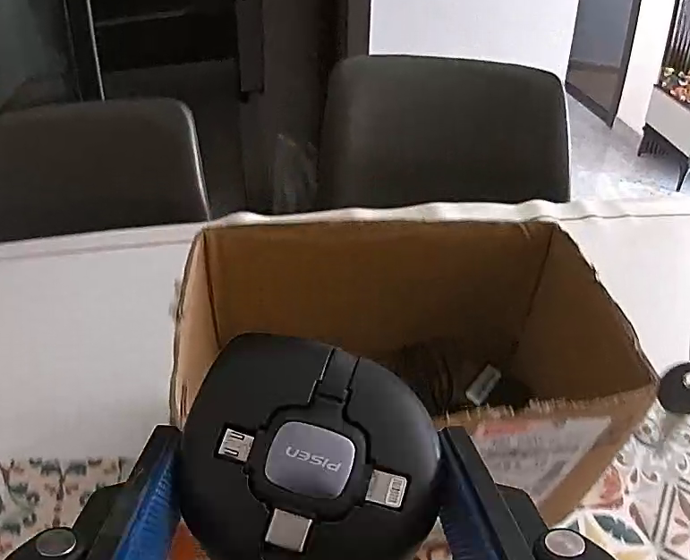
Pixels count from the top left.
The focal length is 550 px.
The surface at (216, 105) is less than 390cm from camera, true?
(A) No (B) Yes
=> (B) Yes
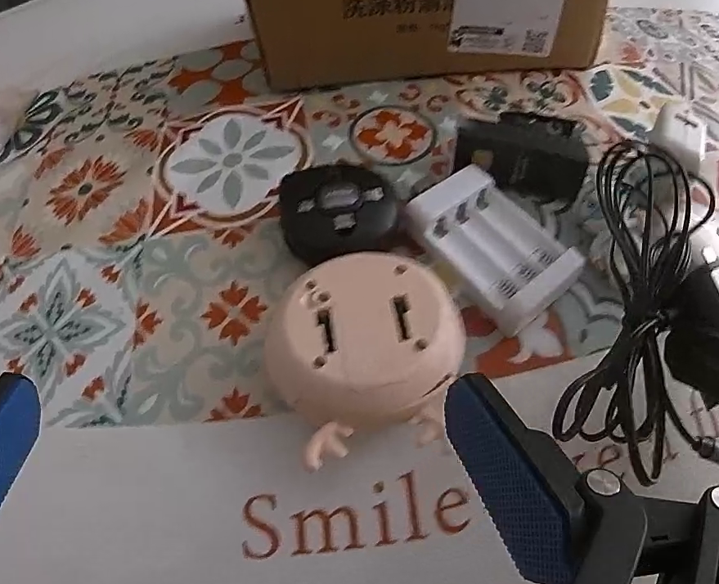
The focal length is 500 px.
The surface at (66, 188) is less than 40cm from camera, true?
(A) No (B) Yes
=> (B) Yes
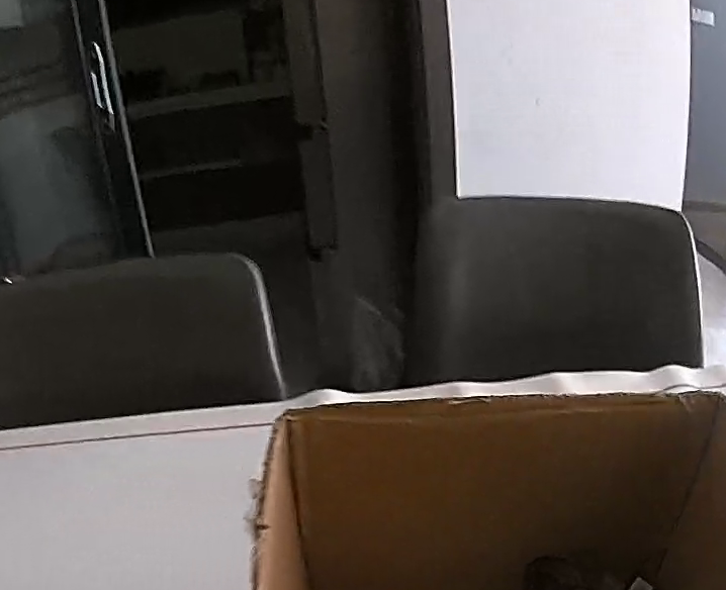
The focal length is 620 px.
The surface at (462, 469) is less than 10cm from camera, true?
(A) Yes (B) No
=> (B) No
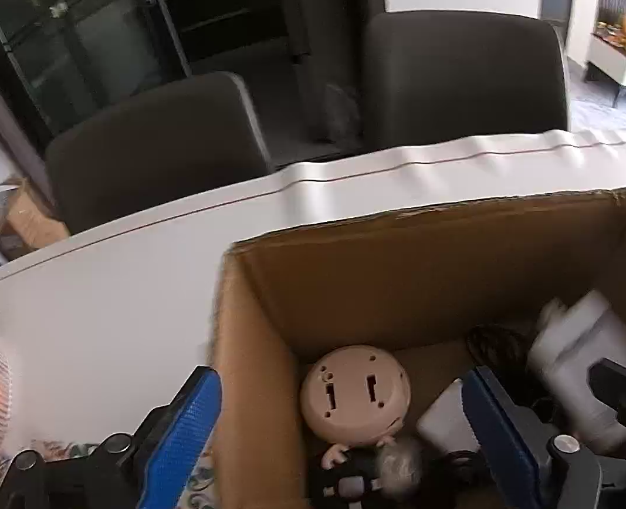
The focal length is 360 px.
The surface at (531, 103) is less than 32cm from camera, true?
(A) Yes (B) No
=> (B) No
